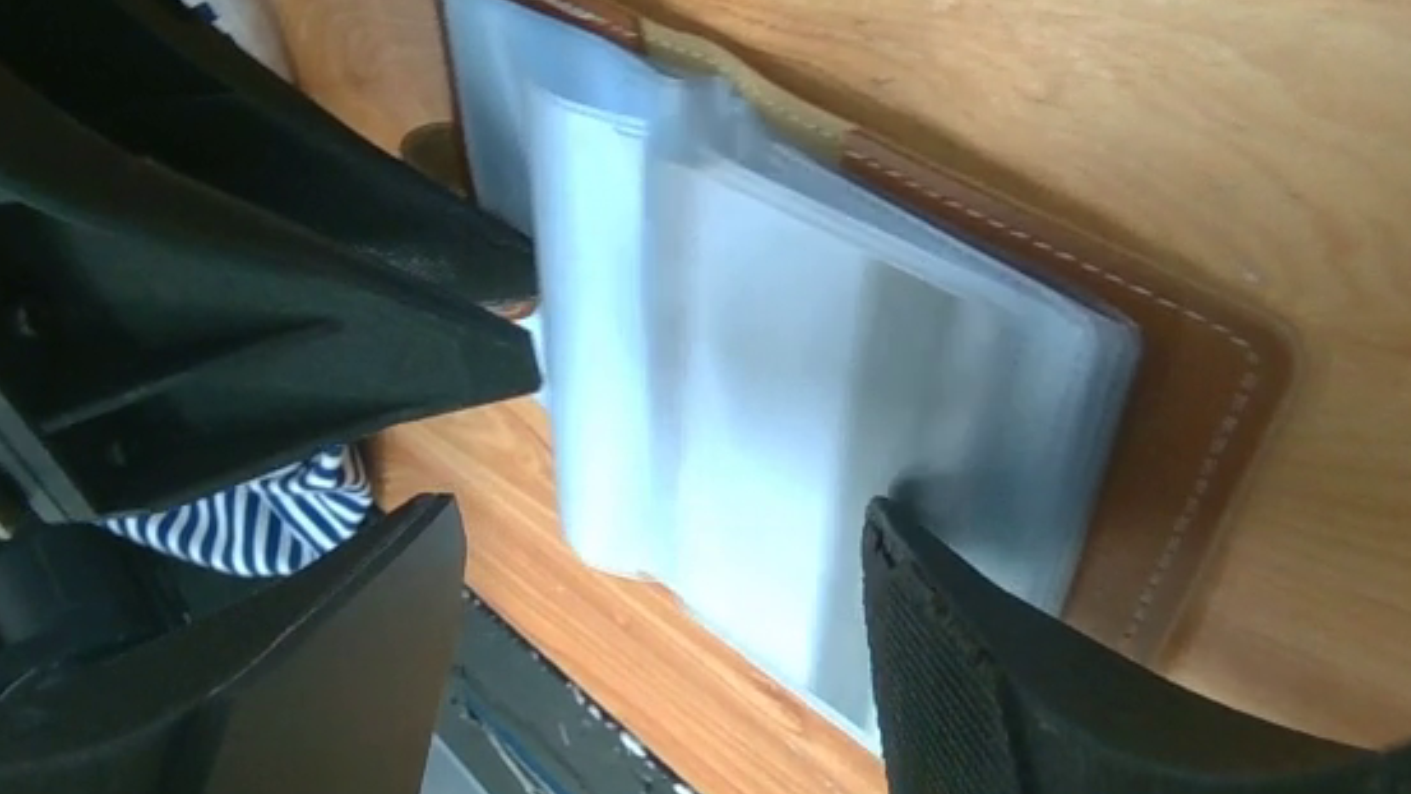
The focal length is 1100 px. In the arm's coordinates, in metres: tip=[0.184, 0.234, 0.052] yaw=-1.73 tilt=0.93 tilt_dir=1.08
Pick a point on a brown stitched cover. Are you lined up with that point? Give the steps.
Brown stitched cover: pixel (1210, 381)
Going straight down, the gripper lands at: (782, 453)
Offset right in the picture ~ 0.051 m
Offset up in the picture ~ 0.036 m
Picture right, in the arm's axes = (cos(yaw), sin(yaw)) = (cos(-1.73), sin(-1.73)) = (-0.159, -0.987)
Picture up, in the arm's axes = (-sin(yaw), cos(yaw)) = (0.987, -0.159)
Move = offset right * picture right + offset up * picture up = 0.051 * (-0.159, -0.987) + 0.036 * (0.987, -0.159) = (0.027, -0.056) m
Goal = tip + move = (0.184, 0.234) + (0.027, -0.056) = (0.211, 0.178) m
Distance to move = sqrt(0.027**2 + (-0.056)**2) = 0.062 m
Lined up (within 0.02 m)? 0.062 >= 0.02, so no
